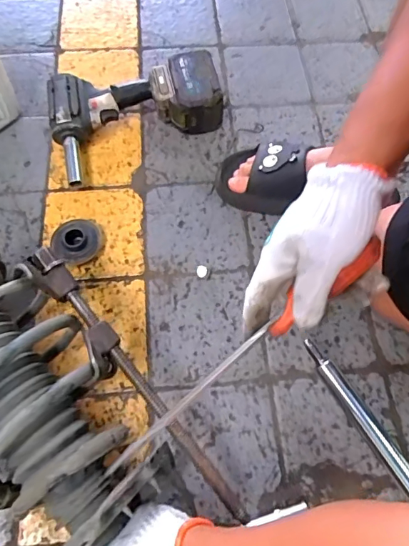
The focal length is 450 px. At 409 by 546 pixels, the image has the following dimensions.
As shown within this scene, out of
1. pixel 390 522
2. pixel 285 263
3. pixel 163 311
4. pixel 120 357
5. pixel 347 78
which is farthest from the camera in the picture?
pixel 347 78

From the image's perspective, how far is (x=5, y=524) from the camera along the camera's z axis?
549 mm

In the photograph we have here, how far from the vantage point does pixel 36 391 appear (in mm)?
480

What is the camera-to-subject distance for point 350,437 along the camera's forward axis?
58.2 centimetres

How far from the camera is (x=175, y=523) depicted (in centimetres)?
41.9

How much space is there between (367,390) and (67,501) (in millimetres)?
380

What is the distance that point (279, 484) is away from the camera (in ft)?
1.85

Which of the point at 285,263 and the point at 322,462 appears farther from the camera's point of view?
the point at 322,462

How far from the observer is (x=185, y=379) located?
60.3cm

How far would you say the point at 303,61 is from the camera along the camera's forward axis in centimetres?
79.5

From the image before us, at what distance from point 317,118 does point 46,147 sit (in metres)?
0.47

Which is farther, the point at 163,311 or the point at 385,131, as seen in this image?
the point at 163,311

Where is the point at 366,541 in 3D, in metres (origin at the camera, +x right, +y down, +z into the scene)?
(0.092, 0.149, 0.273)

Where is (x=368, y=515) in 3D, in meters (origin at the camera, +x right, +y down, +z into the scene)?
(0.101, 0.146, 0.294)

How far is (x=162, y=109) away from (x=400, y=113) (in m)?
0.47

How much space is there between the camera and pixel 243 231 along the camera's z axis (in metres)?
0.68

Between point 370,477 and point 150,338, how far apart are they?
0.32 meters

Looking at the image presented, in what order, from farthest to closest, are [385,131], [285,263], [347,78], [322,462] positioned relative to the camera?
[347,78]
[322,462]
[285,263]
[385,131]

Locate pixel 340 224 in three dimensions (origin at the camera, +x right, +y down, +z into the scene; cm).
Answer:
(9.8, -3.7, 31.9)

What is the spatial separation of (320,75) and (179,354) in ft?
1.83

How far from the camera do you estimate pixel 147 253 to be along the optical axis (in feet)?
2.17

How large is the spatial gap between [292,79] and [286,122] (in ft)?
0.32
